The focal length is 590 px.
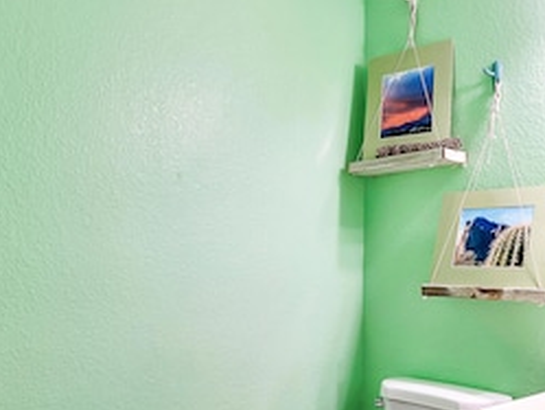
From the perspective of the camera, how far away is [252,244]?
194cm

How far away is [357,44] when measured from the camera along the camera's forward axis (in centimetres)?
233

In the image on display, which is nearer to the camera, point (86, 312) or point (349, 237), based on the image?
point (86, 312)

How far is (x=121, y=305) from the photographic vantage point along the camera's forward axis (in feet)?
5.34

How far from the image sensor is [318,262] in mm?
2141

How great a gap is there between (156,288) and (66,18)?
0.77 meters

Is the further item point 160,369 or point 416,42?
point 416,42

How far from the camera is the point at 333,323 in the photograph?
2.18 meters

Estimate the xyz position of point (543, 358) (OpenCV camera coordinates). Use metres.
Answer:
(0.83, 0.47, 1.76)

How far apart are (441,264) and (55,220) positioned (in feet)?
4.04

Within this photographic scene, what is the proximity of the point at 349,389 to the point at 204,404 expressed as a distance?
2.19 feet

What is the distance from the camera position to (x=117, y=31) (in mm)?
1681

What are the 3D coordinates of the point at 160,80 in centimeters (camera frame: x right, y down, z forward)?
(-33, -36, 176)

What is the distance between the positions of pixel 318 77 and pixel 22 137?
1.10 metres

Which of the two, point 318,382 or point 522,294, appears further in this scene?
point 318,382

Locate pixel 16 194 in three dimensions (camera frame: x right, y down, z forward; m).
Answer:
(-0.64, -0.02, 1.47)

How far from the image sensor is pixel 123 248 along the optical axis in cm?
164

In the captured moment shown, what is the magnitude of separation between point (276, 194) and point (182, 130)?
41 cm

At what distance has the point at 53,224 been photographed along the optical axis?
1.52 meters

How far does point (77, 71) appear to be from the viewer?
1598mm

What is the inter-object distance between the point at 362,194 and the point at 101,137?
3.56 feet
